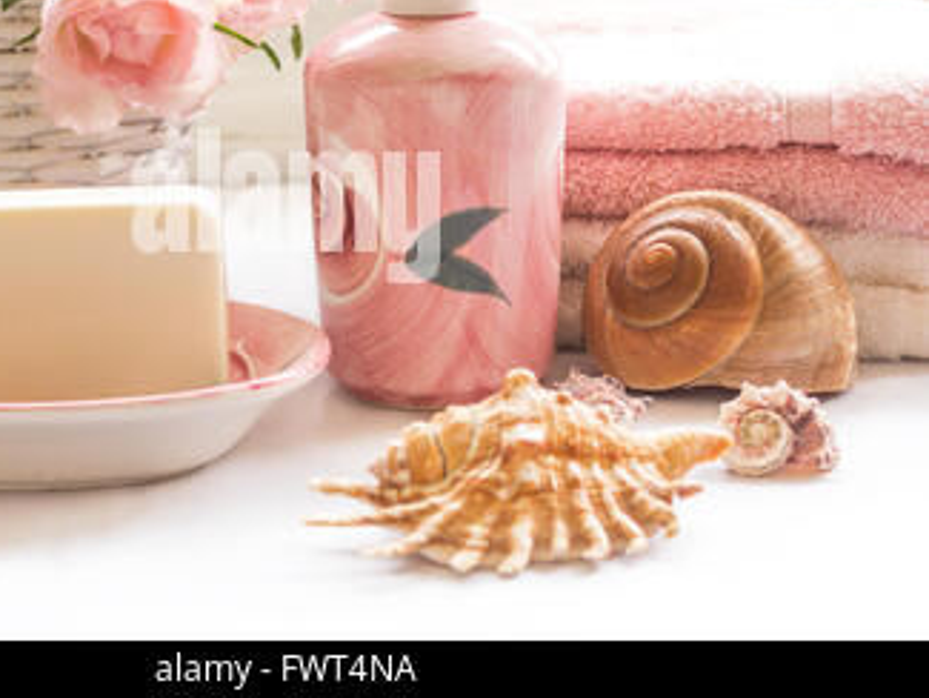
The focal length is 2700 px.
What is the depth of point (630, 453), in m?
0.65
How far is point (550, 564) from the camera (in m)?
0.64
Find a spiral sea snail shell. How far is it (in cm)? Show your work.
Pixel: (718, 298)
Edges: (590, 278), (856, 321)
Apparent span = sqrt((856 - 590)**2 + (321 - 278)**2) = 269 px
True span ~ 7.3 cm
Distance from the camera = focal length * true span / apparent span = 2700 * 7.3 / 269 = 73.3 cm
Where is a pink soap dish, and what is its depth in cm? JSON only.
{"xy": [47, 424], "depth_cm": 65.1}
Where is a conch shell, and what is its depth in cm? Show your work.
Pixel: (527, 482)
Edges: (318, 490), (727, 447)
Apparent span = sqrt((727 - 318)**2 + (490 - 447)**2) = 411 px
True span ~ 9.7 cm
Distance from the camera = focal length * true span / apparent span = 2700 * 9.7 / 411 = 63.7 cm
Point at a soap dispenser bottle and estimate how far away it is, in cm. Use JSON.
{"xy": [433, 173], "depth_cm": 71.0}
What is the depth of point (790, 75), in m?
0.76
